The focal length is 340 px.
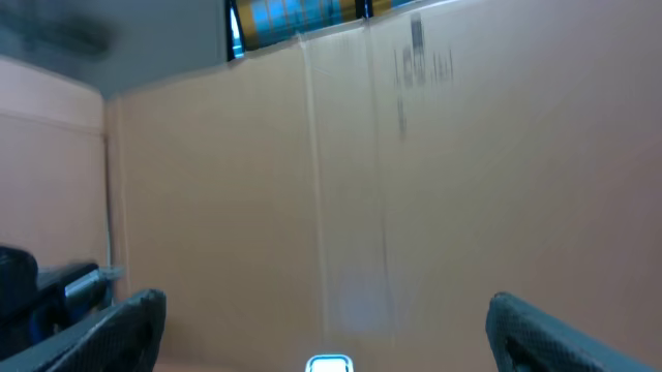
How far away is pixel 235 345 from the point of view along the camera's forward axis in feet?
2.666

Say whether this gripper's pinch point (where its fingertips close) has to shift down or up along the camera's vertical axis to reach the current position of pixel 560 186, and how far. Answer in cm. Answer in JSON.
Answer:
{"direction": "up", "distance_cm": 3.1}

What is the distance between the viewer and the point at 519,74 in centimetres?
56.8

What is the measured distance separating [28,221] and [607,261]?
1.252m

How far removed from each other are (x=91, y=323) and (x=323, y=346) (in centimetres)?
72.0

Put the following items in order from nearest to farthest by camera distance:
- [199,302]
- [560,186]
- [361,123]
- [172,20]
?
[560,186], [361,123], [199,302], [172,20]

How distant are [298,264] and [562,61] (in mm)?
617

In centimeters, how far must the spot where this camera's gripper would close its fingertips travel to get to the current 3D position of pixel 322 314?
66.7

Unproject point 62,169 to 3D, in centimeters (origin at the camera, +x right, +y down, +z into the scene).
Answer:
(-75.2, -4.1, 94.1)

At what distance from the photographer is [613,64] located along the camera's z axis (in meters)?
0.516

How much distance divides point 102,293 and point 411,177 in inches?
20.58

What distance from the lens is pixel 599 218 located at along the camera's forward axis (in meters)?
0.521

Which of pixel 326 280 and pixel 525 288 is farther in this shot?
pixel 326 280

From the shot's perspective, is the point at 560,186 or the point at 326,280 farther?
the point at 326,280

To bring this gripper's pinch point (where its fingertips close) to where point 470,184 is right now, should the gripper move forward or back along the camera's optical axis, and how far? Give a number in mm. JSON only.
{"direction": "forward", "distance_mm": 504}

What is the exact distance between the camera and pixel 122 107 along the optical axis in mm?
988

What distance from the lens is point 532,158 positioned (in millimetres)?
559

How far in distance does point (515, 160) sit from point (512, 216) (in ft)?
0.313

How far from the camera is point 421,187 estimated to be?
63.4 cm

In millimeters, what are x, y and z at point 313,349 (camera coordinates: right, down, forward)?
(-30, 359, 724)

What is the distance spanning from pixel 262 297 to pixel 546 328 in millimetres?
772

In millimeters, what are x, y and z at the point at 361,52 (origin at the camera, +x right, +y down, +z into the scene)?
(68, -270, 684)

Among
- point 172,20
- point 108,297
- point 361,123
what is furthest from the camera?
point 172,20

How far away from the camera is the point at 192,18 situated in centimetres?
210.4

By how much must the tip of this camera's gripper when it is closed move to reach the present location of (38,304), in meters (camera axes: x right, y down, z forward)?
(-0.320, 0.098, 0.274)

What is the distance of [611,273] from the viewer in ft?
1.690

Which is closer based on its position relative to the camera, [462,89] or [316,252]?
[462,89]
